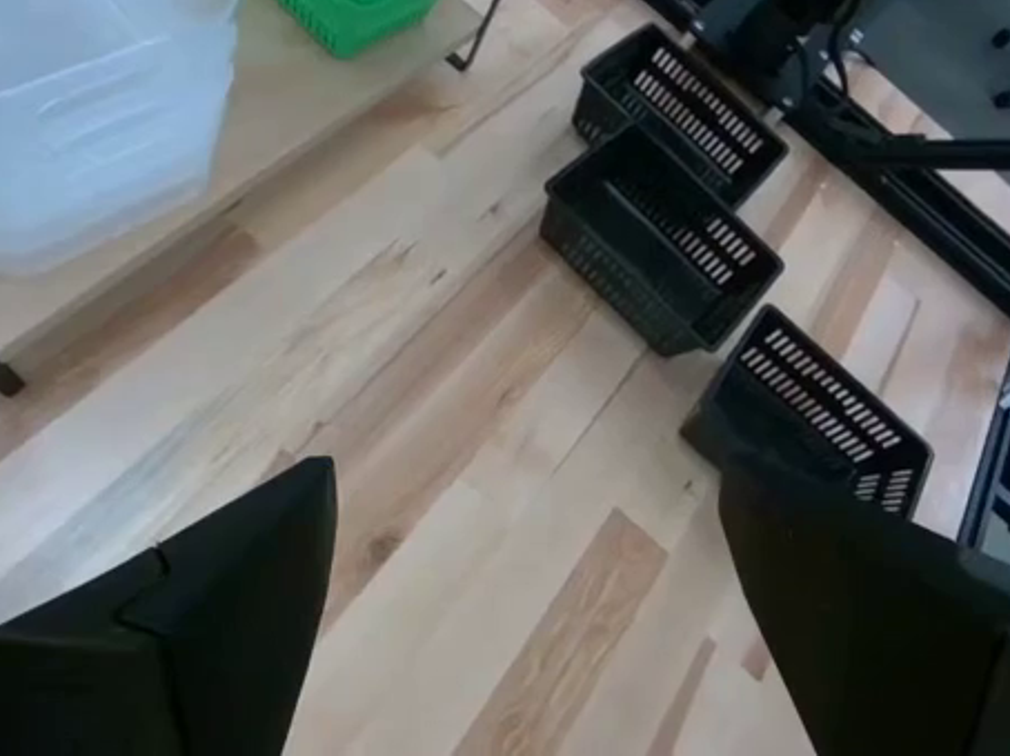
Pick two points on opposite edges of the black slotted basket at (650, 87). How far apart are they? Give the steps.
True size ~ 16.6 cm
Opposite edges: (593, 61), (754, 187)
Size in the image = sqrt((754 - 593)**2 + (187 - 61)**2) = 204 px
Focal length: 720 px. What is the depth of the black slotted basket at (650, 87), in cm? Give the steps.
Depth = focal length * true size / size in the image = 720 * 16.6 / 204 = 58.6 cm
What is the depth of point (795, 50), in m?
0.66
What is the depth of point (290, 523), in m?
0.09
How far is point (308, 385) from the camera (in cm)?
41.7
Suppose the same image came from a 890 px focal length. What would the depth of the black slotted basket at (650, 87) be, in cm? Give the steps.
Depth = focal length * true size / size in the image = 890 * 16.6 / 204 = 72.4 cm
